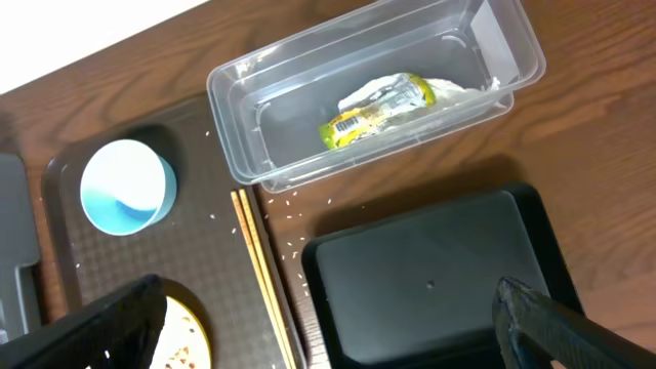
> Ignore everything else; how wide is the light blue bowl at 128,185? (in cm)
12.1 centimeters.
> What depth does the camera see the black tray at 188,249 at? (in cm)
44.1 centimeters.
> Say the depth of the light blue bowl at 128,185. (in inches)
17.9 inches.
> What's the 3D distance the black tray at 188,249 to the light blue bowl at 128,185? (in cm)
12.4 centimeters.
